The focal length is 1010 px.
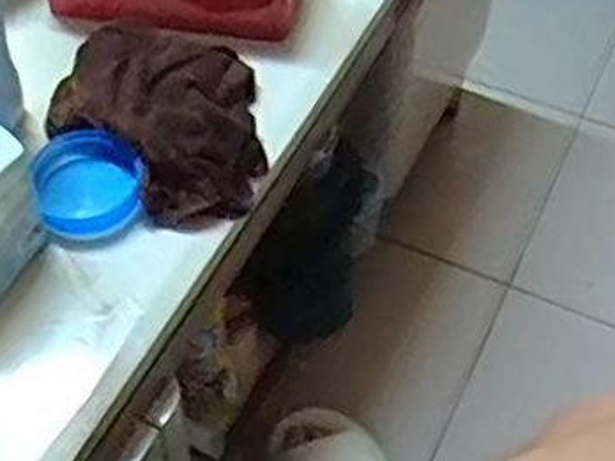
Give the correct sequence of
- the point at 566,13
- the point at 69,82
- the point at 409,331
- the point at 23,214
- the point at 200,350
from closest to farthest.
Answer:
the point at 23,214 → the point at 69,82 → the point at 200,350 → the point at 409,331 → the point at 566,13

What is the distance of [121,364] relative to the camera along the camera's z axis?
2.055ft

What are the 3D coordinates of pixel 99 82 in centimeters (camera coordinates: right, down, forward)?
(-14.8, -10.6, 70.9)

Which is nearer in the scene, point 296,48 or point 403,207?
point 296,48

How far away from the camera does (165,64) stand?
717 millimetres

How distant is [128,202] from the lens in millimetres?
687

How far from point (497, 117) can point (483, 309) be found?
11.52 inches

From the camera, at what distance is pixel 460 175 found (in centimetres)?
130.8

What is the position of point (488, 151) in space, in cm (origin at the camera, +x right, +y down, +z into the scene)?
(23.6, -10.4, 132.6)

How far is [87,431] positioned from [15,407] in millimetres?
46

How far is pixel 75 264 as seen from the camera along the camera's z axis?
0.66 meters

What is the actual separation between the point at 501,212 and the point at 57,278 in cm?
76.3

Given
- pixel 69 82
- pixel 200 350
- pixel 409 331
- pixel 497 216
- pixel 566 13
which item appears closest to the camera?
pixel 69 82

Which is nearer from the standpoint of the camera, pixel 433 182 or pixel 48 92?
pixel 48 92

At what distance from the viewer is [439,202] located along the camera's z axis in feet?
4.22

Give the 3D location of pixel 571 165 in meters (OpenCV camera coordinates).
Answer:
(0.340, -0.084, 1.314)

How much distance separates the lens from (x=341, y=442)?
1.02 metres

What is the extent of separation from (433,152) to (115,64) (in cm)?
66.8

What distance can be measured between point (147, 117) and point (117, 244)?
89mm

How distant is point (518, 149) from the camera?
1326 millimetres

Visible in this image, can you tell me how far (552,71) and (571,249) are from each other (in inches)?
18.76

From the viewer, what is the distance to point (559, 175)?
1.31 m

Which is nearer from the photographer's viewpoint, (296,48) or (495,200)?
(296,48)
